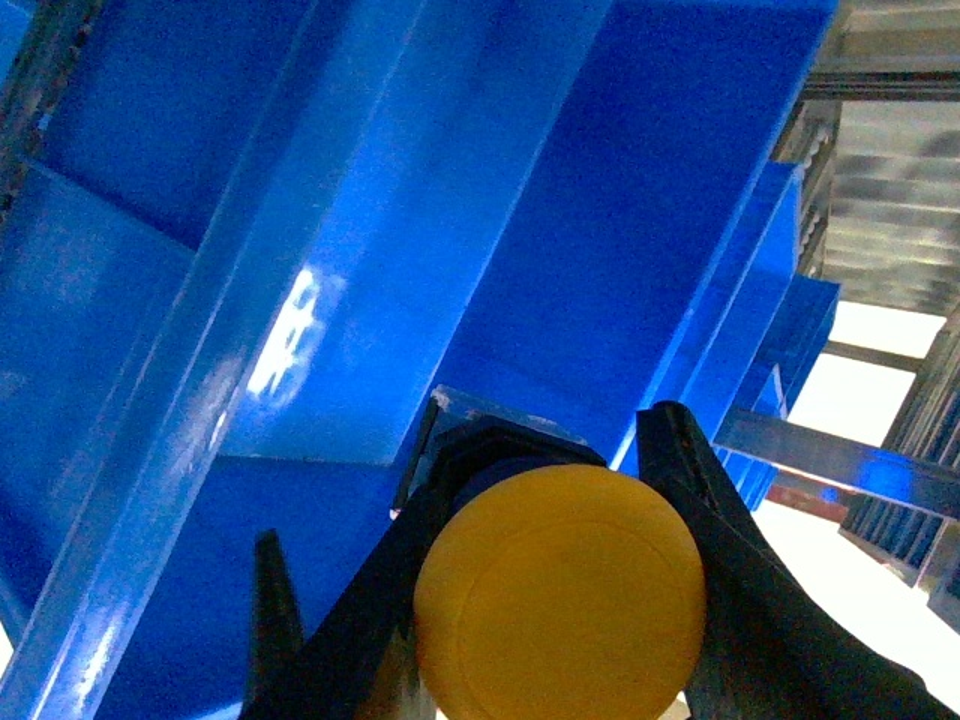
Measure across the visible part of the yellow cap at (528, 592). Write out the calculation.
Physical span ~ 3.7 cm
Edge pixels: (416, 592), (704, 592)
Apparent span = 704 - 416 = 288 px
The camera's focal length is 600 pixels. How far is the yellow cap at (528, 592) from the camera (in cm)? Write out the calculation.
Distance from the camera = focal length * physical span / apparent span = 600 * 3.7 / 288 = 7.7 cm
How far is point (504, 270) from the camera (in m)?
0.45
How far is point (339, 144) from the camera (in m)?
0.12
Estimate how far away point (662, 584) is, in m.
0.08
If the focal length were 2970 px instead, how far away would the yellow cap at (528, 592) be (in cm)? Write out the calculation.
Distance from the camera = focal length * physical span / apparent span = 2970 * 3.7 / 288 = 38.2 cm
